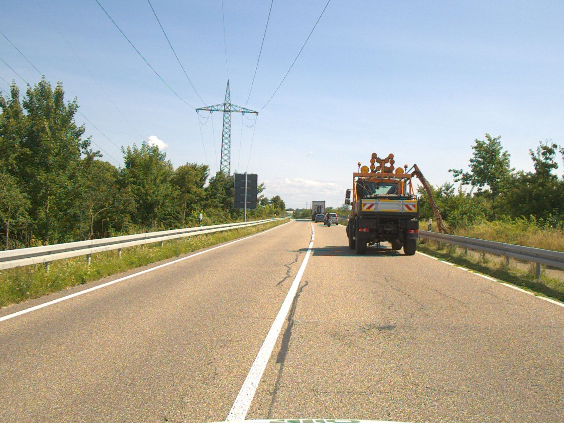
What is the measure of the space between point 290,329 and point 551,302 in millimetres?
5128

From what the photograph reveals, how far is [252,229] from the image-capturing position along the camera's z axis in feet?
129

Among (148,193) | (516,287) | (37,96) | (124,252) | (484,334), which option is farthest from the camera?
(148,193)

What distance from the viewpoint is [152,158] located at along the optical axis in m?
40.1

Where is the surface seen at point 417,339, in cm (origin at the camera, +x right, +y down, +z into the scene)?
(167, 150, 698)

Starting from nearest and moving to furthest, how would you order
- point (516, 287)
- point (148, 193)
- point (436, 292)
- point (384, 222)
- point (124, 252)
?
point (436, 292), point (516, 287), point (124, 252), point (384, 222), point (148, 193)

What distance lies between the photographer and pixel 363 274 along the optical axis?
14.2 m

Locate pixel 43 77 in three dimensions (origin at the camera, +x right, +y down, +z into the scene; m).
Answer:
(-11.37, -6.06, 27.13)

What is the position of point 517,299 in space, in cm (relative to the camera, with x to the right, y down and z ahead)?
(424, 151, 1025)

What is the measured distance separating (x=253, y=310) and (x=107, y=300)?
266cm

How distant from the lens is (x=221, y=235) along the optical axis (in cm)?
2798

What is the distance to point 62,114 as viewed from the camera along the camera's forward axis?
2773 centimetres

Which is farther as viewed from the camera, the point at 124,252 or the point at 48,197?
the point at 48,197

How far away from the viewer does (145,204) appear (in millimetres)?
38018

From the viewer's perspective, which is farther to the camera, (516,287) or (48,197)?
(48,197)

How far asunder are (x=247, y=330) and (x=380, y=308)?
2608 millimetres

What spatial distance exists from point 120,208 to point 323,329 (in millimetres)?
28382

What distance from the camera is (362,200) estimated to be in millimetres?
20495

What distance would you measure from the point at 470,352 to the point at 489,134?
114 ft

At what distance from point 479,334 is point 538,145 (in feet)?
112

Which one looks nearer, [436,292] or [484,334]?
[484,334]

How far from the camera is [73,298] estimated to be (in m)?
9.84

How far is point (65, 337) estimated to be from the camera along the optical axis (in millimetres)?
6955
